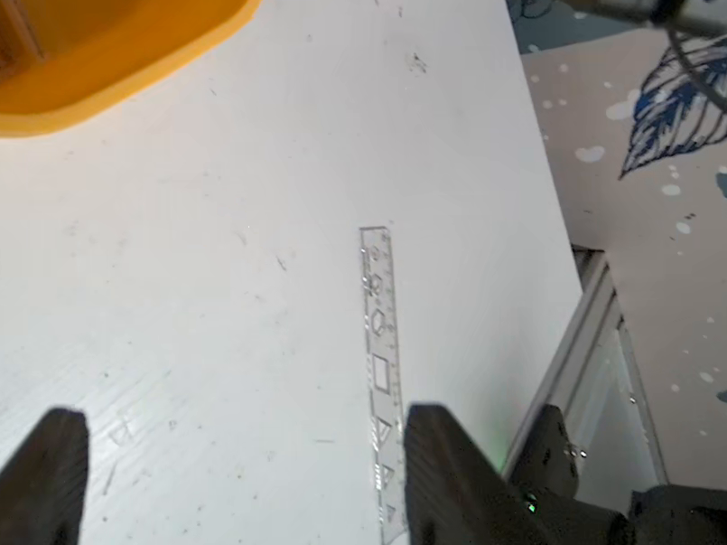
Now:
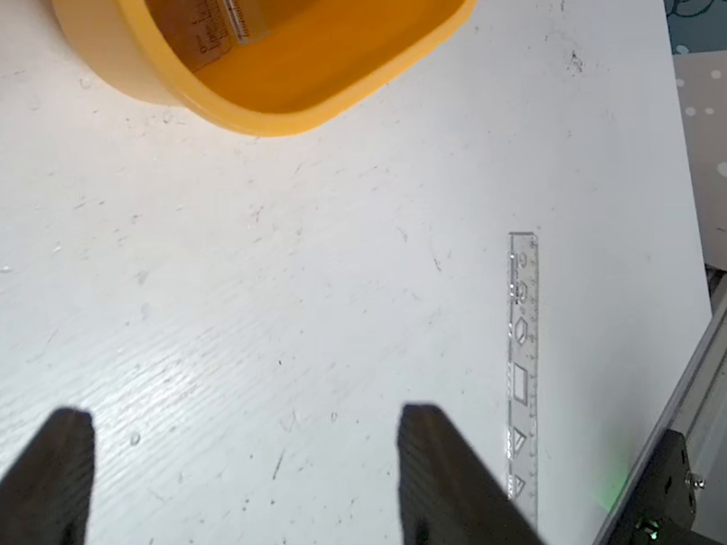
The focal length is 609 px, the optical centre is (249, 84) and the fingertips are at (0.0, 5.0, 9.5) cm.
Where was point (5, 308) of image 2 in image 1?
out of view
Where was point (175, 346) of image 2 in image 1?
out of view
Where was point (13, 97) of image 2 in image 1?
out of view
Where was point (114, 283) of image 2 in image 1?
out of view
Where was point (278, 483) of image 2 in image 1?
[110, 499]
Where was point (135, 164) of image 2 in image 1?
out of view
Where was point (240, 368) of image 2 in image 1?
[59, 385]
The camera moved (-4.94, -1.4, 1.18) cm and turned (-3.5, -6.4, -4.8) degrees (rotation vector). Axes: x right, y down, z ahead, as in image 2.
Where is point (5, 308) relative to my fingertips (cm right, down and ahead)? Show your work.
In image 1: out of view, so can't triangulate
Depth by eye ≈ 17.6 cm
Right of the camera ≈ -7.0 cm
Down from the camera ≈ 6.1 cm
From the fingertips = (right, down, depth) − fingertips = (-7.0, 6.1, 17.6) − (0.0, 5.0, 9.5) = (-7.0, 1.1, 8.1) cm
Between the fingers? no
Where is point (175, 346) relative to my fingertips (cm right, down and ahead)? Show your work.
In image 1: out of view, so can't triangulate
Depth by eye ≈ 21.0 cm
Right of the camera ≈ -2.5 cm
Down from the camera ≈ 8.5 cm
From the fingertips = (right, down, depth) − fingertips = (-2.5, 8.5, 21.0) − (0.0, 5.0, 9.5) = (-2.5, 3.5, 11.5) cm
Between the fingers? no
